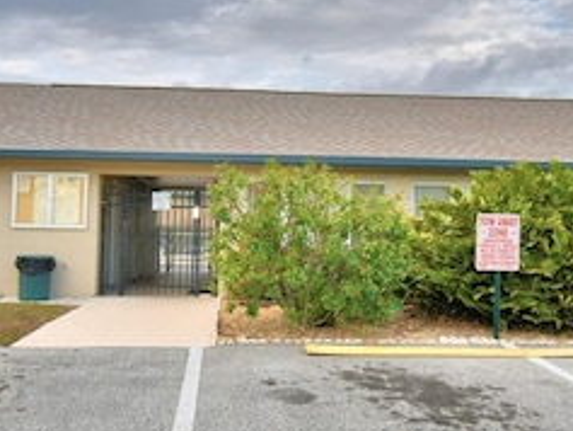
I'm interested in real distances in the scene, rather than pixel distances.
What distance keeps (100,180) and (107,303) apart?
2.95m

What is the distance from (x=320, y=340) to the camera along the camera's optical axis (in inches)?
337

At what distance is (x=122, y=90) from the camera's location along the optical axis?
1803 cm

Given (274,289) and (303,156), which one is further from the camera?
(303,156)

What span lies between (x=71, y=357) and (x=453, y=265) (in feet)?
17.8

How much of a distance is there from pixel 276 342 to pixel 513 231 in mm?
3389

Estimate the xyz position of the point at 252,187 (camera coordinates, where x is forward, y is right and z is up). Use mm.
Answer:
(9336, -496, 392)

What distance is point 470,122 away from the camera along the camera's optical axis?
1714 cm

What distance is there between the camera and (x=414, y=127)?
16.5 meters

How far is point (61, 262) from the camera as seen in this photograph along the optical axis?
13611mm

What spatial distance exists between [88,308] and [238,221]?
151 inches

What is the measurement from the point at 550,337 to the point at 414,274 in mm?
1965

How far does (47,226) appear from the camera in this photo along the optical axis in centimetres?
1376

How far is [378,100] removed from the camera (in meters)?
18.6

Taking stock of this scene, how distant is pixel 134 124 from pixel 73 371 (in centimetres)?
952

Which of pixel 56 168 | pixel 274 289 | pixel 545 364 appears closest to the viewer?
pixel 545 364

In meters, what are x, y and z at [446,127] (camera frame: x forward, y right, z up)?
(16.62, 3.93, 2.20)

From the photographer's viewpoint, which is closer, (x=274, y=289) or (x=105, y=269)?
(x=274, y=289)

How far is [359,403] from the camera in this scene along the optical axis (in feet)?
18.8

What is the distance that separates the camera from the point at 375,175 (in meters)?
14.5

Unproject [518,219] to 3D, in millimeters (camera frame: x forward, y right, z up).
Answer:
(8711, 2988, -45)

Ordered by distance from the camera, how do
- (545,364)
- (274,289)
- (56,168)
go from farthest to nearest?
(56,168), (274,289), (545,364)
